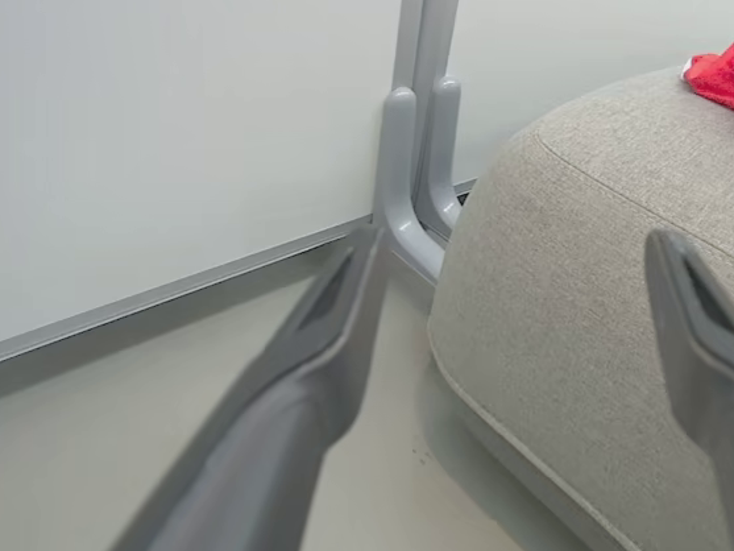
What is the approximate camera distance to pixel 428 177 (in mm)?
779

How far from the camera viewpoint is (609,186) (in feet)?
1.284

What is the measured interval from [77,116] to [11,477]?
0.977 ft

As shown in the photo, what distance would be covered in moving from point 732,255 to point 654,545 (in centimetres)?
20.4

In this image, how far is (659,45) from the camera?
0.953 metres

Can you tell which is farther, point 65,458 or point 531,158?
point 65,458

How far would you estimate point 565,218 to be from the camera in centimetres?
40.4

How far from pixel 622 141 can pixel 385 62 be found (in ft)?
1.077

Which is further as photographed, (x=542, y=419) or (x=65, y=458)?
(x=65, y=458)

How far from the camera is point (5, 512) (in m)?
0.553

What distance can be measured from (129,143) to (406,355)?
34.4 cm

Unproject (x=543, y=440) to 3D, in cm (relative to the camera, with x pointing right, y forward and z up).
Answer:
(12.9, 45.5, -12.2)

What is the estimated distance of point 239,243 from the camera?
699 millimetres

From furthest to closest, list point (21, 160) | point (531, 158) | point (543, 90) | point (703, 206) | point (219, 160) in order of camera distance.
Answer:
point (543, 90)
point (219, 160)
point (21, 160)
point (531, 158)
point (703, 206)

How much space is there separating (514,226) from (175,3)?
317 millimetres

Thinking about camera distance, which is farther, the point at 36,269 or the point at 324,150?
the point at 324,150

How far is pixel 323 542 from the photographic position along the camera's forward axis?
54.2cm

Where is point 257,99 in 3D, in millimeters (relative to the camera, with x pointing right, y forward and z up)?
(-97, 611, 162)

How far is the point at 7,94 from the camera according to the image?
1.629ft

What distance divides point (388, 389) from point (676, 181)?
0.389m

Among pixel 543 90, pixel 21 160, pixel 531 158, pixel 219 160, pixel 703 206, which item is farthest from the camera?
pixel 543 90

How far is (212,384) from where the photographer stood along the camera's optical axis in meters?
0.667

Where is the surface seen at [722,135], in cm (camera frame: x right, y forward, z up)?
(24.3, 39.9, 9.8)
